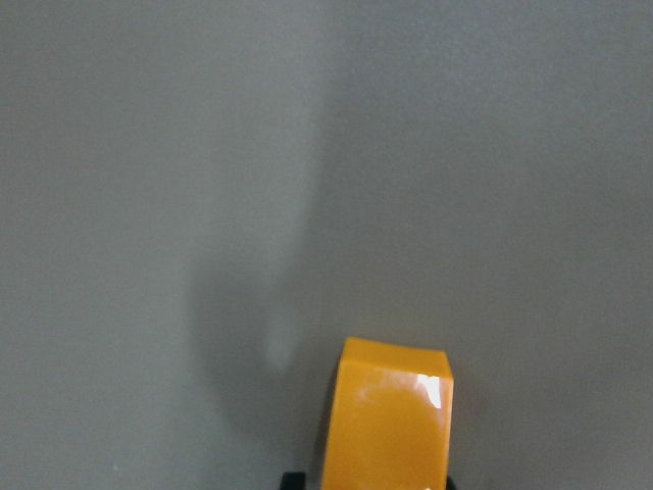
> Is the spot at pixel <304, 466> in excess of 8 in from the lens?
no
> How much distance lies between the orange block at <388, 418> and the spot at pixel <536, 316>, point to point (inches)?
About 2.2 in.
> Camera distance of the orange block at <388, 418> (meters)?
That's 0.130 m.
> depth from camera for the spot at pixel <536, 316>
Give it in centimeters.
14.6 cm, roughly.
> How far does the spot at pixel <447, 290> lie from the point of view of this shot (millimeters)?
148 mm, roughly.
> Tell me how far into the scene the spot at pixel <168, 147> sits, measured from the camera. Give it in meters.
I'd say 0.151 m.
